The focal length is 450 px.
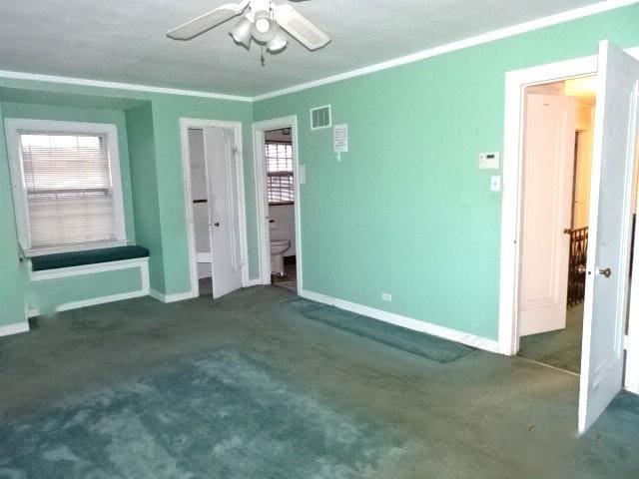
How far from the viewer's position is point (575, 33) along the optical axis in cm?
276

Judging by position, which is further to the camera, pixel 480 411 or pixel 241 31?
pixel 480 411

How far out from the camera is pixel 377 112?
13.1 feet

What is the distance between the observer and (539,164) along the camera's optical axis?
3.62m

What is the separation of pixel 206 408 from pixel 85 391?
903 mm

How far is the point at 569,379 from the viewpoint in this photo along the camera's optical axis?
296 centimetres

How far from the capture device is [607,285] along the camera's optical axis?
7.86 ft

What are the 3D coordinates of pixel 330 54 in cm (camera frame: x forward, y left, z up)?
(357, -9, 146)

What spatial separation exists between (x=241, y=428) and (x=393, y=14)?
256 centimetres

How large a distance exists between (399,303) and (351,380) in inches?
47.8

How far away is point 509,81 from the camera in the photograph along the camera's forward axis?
309 cm

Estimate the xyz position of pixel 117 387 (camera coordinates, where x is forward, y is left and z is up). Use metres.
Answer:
(3.02, 1.35, -0.99)

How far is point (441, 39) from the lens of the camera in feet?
10.7

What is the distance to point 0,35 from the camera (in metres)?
2.95

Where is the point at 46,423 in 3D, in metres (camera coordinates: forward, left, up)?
(2.57, 1.55, -1.05)

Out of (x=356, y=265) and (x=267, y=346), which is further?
(x=356, y=265)

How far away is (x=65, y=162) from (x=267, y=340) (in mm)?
3127

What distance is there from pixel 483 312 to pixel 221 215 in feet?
10.1

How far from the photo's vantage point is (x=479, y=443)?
7.51 feet

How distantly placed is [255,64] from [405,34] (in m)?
1.35

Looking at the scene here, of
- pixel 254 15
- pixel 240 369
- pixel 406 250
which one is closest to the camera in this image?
pixel 254 15

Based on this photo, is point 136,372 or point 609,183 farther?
point 136,372

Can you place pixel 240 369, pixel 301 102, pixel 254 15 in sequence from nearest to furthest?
pixel 254 15, pixel 240 369, pixel 301 102
